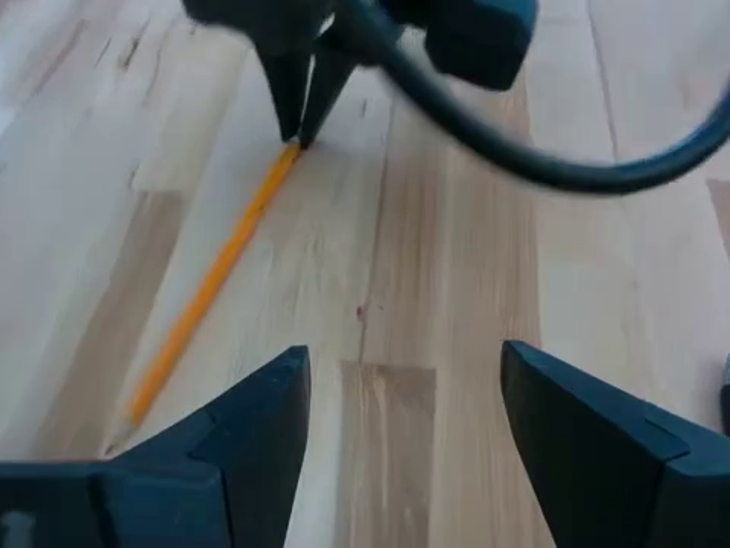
Measure how much further back the spot at (131, 46) is relative to the spot at (397, 379). Round it. Tell me briefly.
Close to 12cm.
Which is at less depth: the spot at (196, 390) or the spot at (81, 32)? Answer in a sentence.
That's the spot at (196, 390).
How far away does the spot at (599, 364) sit from the point where this was shot? Round it. Tell me briefly.
Maybe 20cm.
How far into the scene is the spot at (58, 192), counting from the camera? Round it. Tell me briefly.
Close to 26cm.
